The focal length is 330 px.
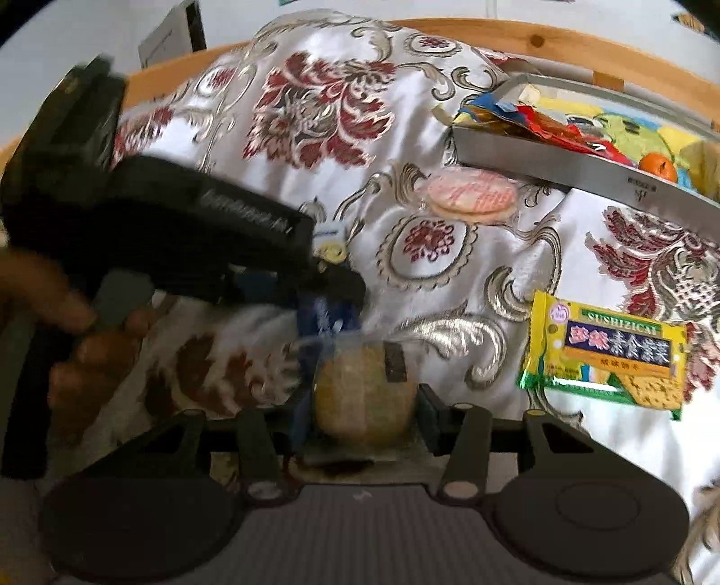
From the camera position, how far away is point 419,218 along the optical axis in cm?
23.3

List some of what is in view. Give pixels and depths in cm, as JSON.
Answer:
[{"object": "metal tray", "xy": [540, 158], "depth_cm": 21.4}, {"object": "round bun", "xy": [365, 396], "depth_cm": 11.8}]

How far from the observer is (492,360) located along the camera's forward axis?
16.9 cm

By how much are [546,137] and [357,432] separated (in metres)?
0.24

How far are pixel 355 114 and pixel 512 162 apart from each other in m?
0.15

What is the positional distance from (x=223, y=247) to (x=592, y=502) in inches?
5.18

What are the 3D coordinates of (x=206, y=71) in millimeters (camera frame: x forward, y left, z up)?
(327, 214, 327)

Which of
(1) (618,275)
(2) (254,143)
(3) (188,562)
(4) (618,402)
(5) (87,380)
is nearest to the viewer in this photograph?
(3) (188,562)

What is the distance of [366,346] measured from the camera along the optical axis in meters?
0.13

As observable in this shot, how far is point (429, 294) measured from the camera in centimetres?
19.2

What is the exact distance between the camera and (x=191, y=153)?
0.30 m

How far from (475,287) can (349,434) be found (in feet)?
0.38

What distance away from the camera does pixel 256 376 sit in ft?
0.58

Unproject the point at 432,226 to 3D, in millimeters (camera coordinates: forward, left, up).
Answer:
(222, -47, 60)

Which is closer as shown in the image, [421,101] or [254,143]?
[254,143]

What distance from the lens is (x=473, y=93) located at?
288 mm

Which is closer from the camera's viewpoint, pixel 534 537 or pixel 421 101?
pixel 534 537

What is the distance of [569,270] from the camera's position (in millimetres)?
173
